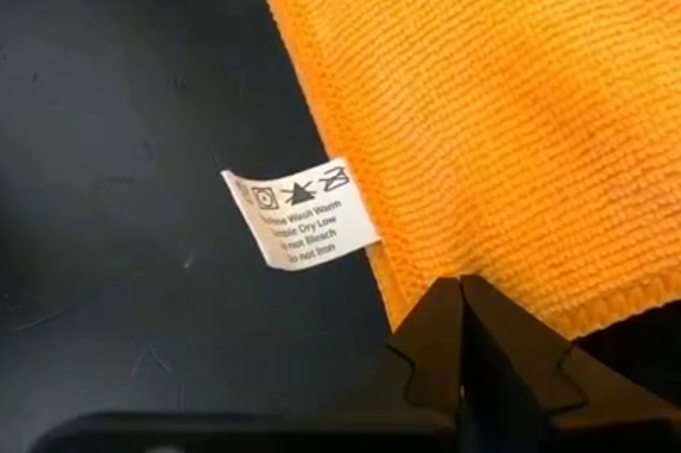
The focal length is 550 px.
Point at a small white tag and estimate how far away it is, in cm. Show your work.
Position in the image: (303, 208)
Opposite edges: (250, 227), (355, 182)
Size in pixels = √((355 − 250)² + (227 − 182)²) = 114 px
Actual size ≈ 2.5 cm
Depth = focal length × actual size / size in pixels = 550 × 2.5 / 114 = 12.1 cm
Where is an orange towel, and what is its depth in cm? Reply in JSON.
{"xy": [622, 78], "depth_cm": 10.0}
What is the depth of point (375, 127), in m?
0.12
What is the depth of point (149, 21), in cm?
14.2
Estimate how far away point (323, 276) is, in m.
0.12
